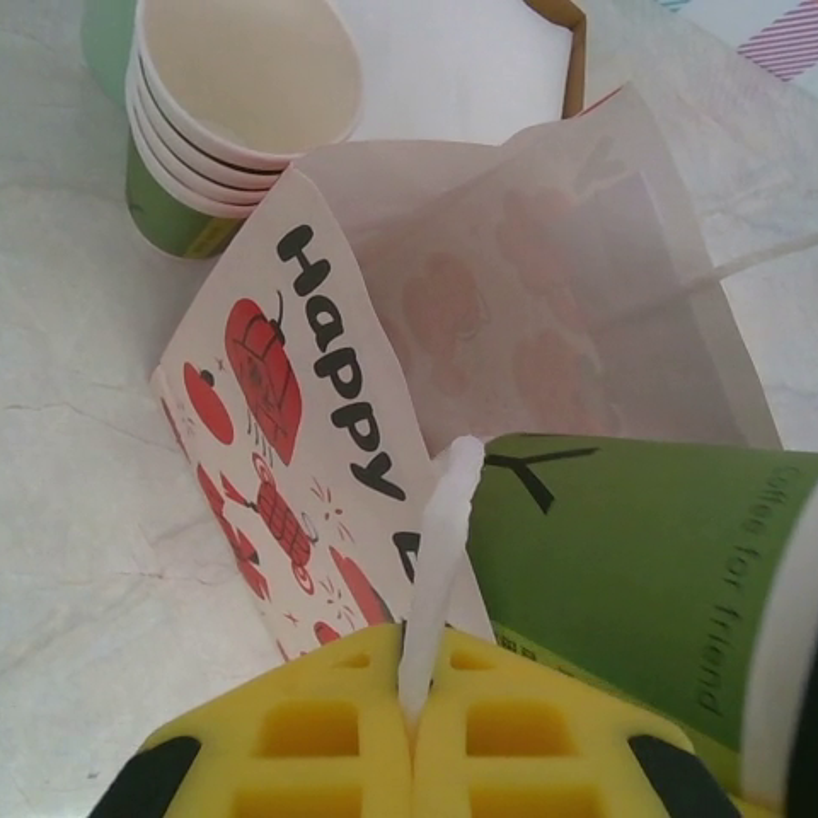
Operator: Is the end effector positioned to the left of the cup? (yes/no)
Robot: no
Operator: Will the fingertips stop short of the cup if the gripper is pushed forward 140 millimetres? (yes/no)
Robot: yes
